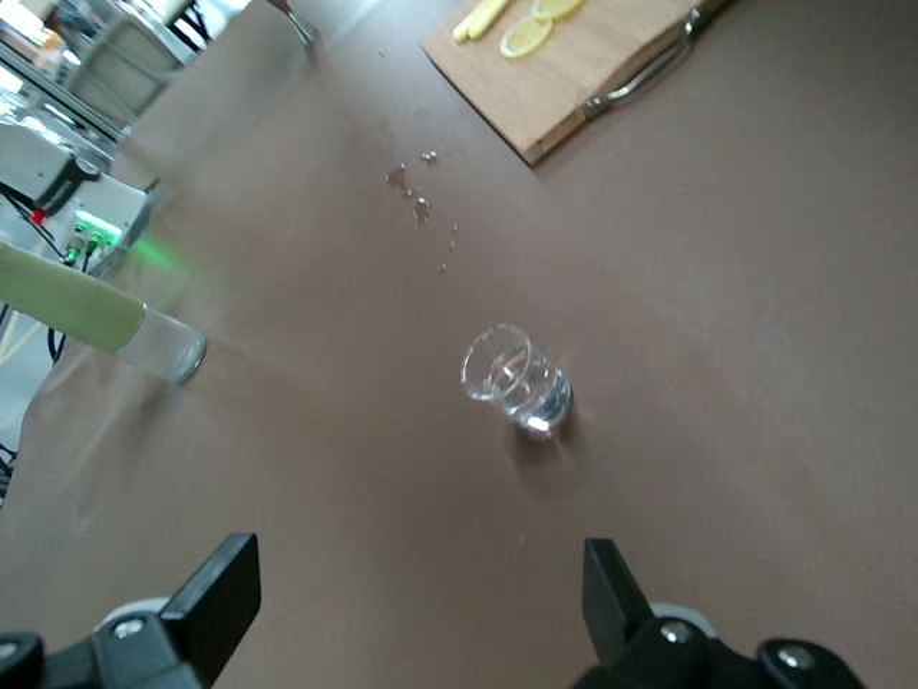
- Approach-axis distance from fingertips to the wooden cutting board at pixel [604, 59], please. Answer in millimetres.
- about 334 millimeters
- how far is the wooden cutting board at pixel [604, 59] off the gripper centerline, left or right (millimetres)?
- 134 millimeters to the right
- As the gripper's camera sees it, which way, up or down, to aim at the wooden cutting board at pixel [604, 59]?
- up
